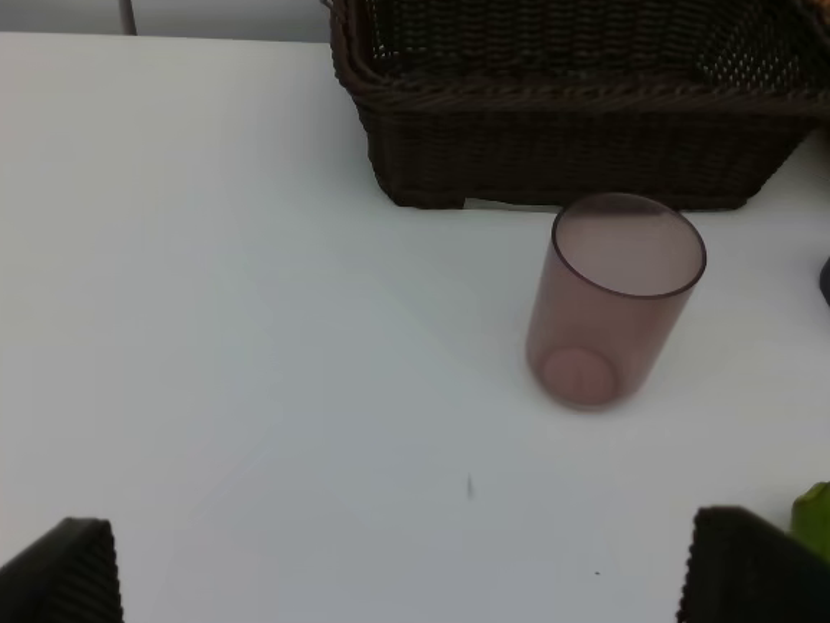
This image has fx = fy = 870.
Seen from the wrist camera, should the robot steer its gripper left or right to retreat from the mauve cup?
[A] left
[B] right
A
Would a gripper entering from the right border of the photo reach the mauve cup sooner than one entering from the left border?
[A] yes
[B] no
A
